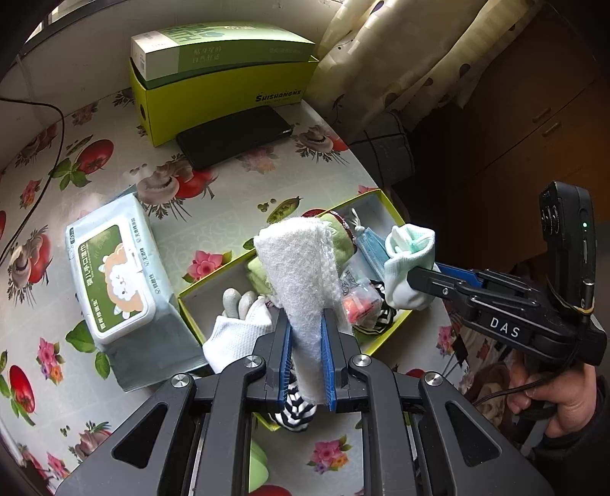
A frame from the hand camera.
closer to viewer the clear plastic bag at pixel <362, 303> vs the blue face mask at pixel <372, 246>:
The clear plastic bag.
